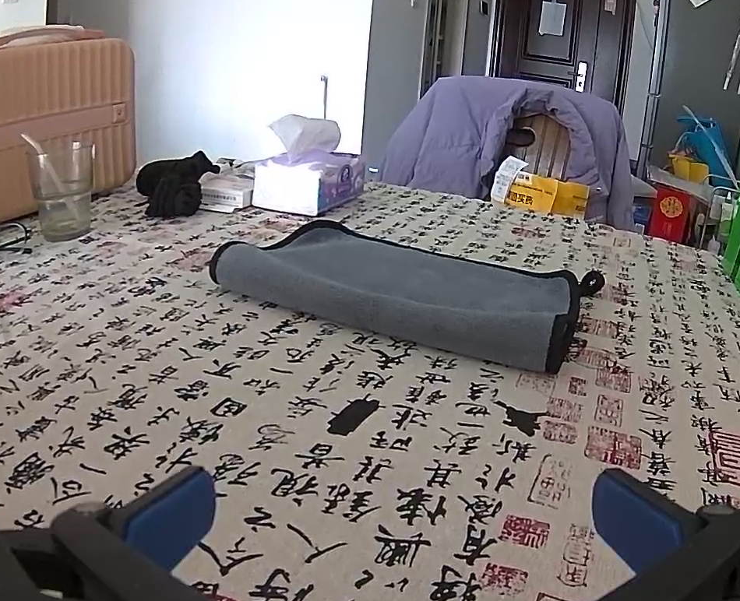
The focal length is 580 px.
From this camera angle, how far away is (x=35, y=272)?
1.731ft

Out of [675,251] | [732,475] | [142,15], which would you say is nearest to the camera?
[732,475]

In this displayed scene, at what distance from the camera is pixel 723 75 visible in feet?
8.325

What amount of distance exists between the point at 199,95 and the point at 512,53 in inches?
108.84

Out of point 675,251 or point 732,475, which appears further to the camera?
point 675,251

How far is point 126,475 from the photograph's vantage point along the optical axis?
27.5 cm

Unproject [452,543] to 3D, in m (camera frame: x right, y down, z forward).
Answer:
(0.037, 0.111, 0.247)

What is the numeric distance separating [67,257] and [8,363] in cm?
23.3

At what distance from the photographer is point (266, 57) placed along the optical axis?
3.160 m

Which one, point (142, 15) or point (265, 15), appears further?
point (142, 15)

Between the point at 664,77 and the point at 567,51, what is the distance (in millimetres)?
1983

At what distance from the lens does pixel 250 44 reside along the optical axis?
3175mm

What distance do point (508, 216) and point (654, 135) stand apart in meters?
2.607

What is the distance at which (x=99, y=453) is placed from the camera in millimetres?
288

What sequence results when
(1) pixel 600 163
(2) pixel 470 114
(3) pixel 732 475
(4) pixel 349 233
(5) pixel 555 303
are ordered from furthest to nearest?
(2) pixel 470 114 > (1) pixel 600 163 > (4) pixel 349 233 > (5) pixel 555 303 > (3) pixel 732 475

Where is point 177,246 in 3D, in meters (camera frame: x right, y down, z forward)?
(-0.209, -0.060, 0.603)

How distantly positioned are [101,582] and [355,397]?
0.297 meters

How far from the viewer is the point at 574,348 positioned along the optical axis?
0.430 metres

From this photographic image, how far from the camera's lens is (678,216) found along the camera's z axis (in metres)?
1.871

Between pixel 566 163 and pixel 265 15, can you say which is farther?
pixel 265 15

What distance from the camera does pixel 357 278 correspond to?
510mm

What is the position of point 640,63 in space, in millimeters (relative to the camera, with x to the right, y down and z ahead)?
(2233, -2037, 4207)

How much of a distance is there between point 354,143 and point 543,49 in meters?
2.486
